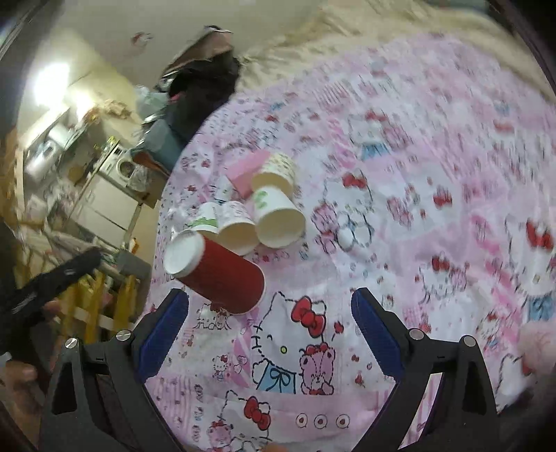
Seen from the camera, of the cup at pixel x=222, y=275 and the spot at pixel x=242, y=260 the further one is the spot at pixel x=242, y=260.
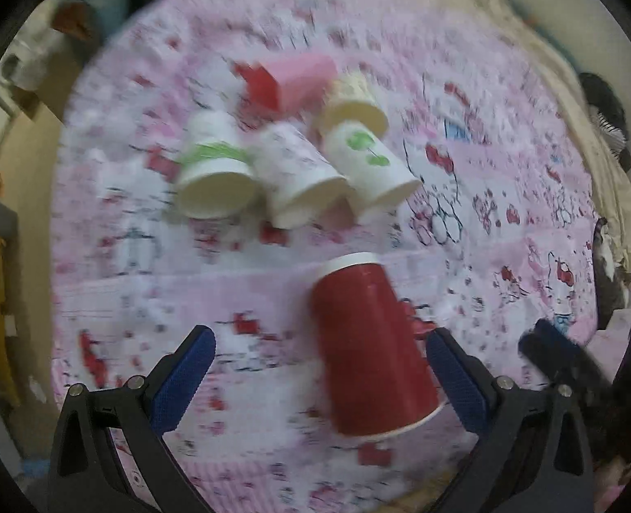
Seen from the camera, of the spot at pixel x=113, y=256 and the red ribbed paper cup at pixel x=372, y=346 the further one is the spot at pixel x=113, y=256.
